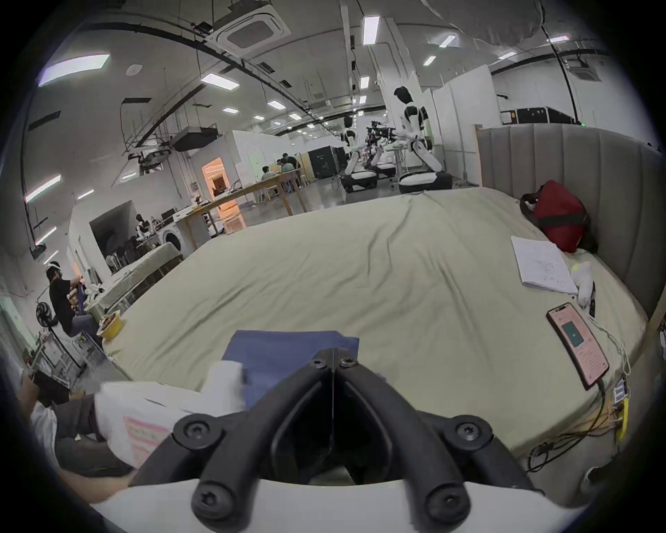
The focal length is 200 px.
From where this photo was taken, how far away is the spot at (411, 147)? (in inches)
approximately 82.5 in
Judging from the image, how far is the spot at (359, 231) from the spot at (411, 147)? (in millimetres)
approximately 2175 mm
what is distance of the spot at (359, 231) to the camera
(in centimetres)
approximately 69.0 cm
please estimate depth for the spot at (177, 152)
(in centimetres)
approximately 519.2 cm
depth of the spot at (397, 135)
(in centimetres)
approximately 187.2 cm
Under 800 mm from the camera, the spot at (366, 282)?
yes
